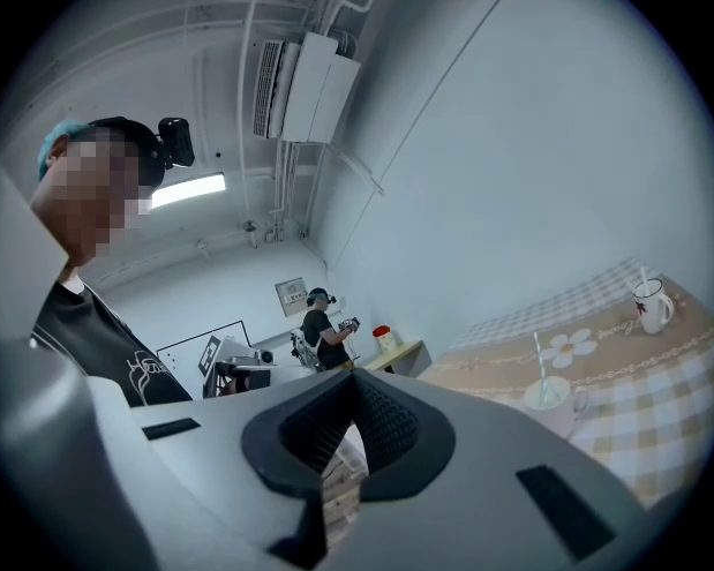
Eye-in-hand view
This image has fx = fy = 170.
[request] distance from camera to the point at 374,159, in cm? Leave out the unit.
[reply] 131.0
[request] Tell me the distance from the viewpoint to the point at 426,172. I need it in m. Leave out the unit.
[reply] 1.003
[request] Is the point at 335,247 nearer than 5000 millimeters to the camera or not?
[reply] Yes
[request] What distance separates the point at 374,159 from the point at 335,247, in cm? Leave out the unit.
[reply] 129.9
